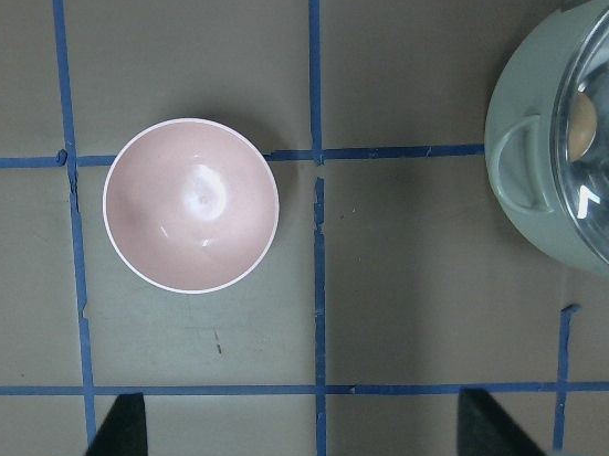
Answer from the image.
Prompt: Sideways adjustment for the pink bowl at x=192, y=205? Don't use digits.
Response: Left three inches

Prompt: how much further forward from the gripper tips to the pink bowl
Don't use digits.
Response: Thirteen inches

